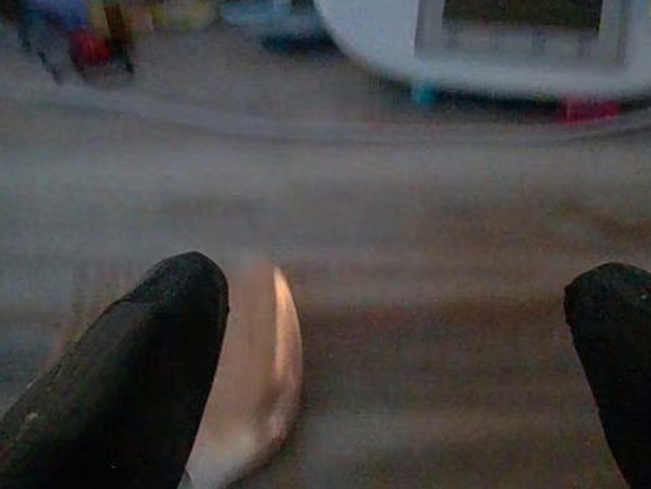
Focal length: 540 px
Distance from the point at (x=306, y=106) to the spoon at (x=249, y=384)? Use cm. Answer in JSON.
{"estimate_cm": 20.4}
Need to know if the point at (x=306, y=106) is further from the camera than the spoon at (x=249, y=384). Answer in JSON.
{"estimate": true}
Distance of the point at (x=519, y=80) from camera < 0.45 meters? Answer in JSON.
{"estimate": true}
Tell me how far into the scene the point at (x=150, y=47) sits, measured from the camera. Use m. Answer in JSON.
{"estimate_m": 0.403}
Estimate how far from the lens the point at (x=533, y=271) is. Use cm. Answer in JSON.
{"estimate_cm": 20.1}
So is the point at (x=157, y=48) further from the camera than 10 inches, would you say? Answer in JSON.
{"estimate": true}
